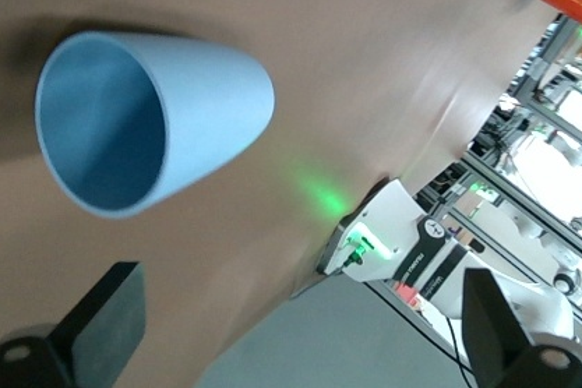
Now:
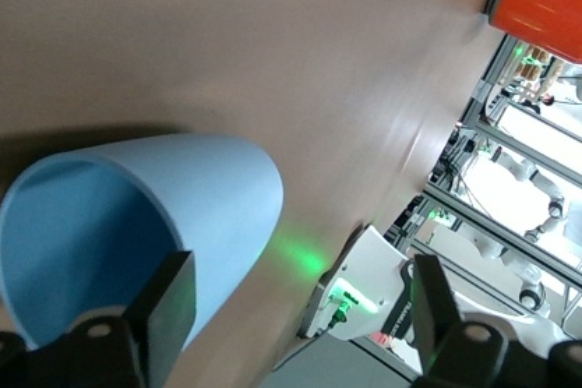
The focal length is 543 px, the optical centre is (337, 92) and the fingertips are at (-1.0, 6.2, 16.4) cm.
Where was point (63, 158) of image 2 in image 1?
[90, 37]
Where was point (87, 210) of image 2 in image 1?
[109, 88]
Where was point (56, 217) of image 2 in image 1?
[83, 89]
